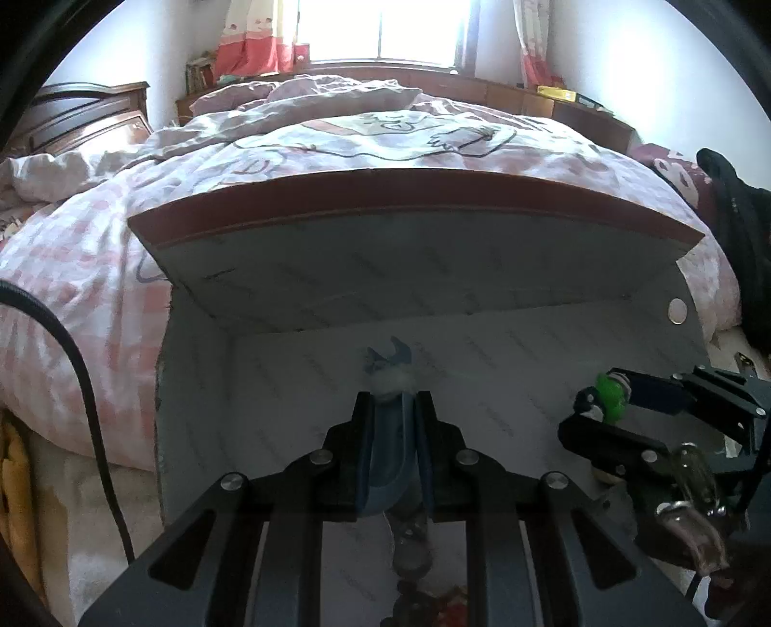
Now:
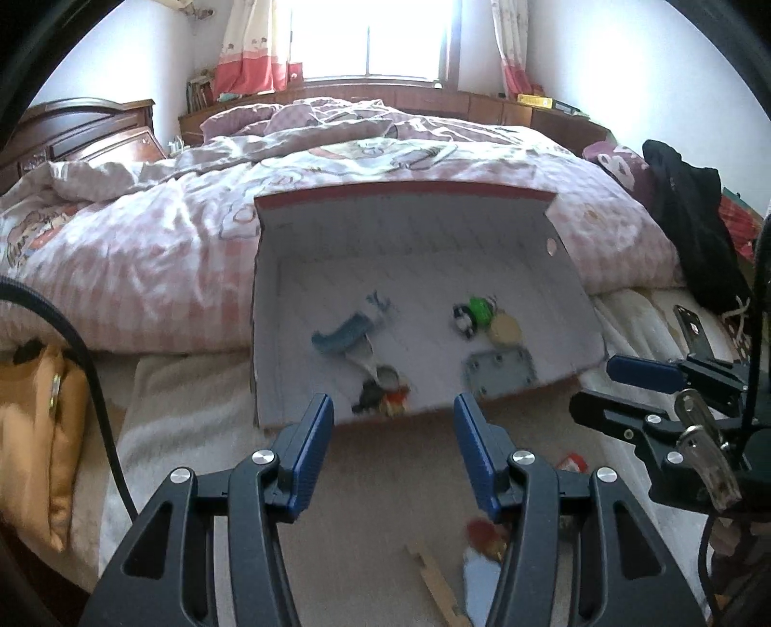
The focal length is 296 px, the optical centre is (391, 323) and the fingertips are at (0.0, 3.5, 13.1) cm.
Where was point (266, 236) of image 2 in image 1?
[181, 296]
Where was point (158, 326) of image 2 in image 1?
[69, 427]
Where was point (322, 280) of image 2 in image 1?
[307, 369]
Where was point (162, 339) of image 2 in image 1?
[79, 445]
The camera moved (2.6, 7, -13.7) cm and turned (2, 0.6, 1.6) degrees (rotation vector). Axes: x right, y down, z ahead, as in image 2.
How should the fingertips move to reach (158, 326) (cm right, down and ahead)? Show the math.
Match in image 1: (69, 427)
Lens distortion: too large to triangulate
Depth ≈ 22.3 cm
Right of the camera ≈ -22.7 cm
Down from the camera ≈ 0.3 cm
From the fingertips = (right, down, depth) - fingertips = (-22.7, 0.3, 22.3) - (0.0, 3.5, 13.1) = (-22.7, -3.2, 9.2) cm
Between the fingers? no
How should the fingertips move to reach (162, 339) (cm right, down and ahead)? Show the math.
Match in image 1: (79, 445)
Lens distortion: too large to triangulate
Depth ≈ 22.7 cm
Right of the camera ≈ -22.6 cm
Down from the camera ≈ 1.6 cm
From the fingertips = (right, down, depth) - fingertips = (-22.6, 1.6, 22.7) - (0.0, 3.5, 13.1) = (-22.6, -1.9, 9.6) cm
Between the fingers? no
